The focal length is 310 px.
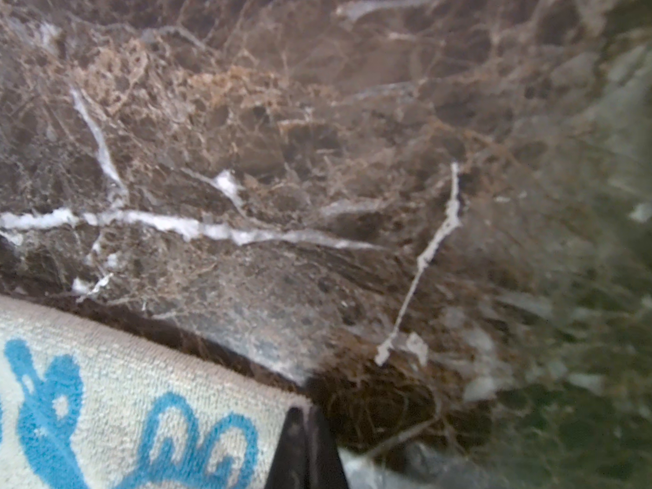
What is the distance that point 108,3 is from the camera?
9.4cm

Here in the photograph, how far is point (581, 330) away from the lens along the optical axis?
81 mm

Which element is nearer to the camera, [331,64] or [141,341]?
[331,64]

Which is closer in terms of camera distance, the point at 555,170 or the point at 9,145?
the point at 555,170

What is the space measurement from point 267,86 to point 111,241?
7.4 cm

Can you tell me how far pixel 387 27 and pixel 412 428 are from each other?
0.103 m

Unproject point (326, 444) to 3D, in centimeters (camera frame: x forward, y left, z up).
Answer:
(7.6, 0.0, -4.6)

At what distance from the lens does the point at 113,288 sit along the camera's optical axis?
0.107 meters

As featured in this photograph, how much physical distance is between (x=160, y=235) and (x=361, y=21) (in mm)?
85

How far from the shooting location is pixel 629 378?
0.263 feet

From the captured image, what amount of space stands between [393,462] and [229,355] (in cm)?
5.9

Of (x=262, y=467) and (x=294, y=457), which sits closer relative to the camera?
(x=294, y=457)

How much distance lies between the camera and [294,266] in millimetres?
93

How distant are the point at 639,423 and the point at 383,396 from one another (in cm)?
6.1

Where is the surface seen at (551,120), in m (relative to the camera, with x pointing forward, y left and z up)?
(0.077, -0.052, 0.027)

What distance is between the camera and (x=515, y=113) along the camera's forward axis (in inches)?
3.07

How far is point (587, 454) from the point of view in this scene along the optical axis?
8.4 centimetres

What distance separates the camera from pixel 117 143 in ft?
0.327

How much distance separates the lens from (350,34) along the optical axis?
8.3 cm

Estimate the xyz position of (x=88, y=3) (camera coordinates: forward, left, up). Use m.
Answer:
(0.096, 0.077, 0.073)

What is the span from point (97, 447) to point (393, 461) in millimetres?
108
